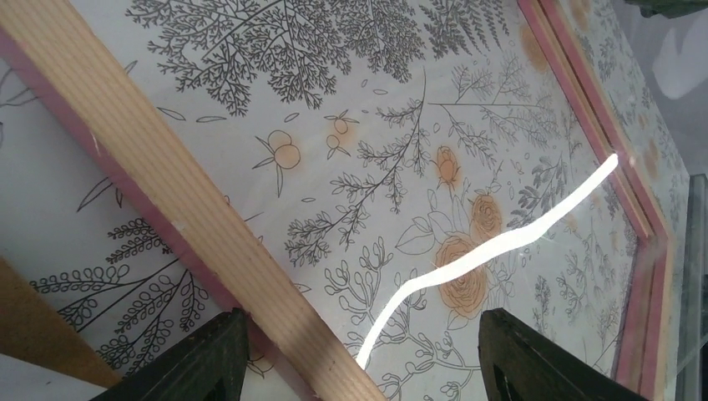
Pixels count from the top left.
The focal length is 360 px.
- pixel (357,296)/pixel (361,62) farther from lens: pixel (361,62)
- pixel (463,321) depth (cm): 17
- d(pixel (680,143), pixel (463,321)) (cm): 61
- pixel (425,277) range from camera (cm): 16
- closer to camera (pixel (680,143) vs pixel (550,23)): pixel (550,23)
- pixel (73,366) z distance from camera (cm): 9
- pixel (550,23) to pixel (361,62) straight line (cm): 25
